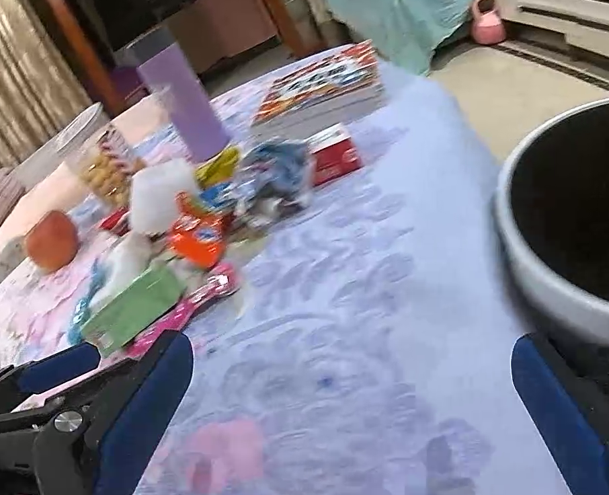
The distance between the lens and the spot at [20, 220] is 176 centimetres.
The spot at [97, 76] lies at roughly 249 centimetres from the camera.
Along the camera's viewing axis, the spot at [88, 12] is 283 centimetres out.
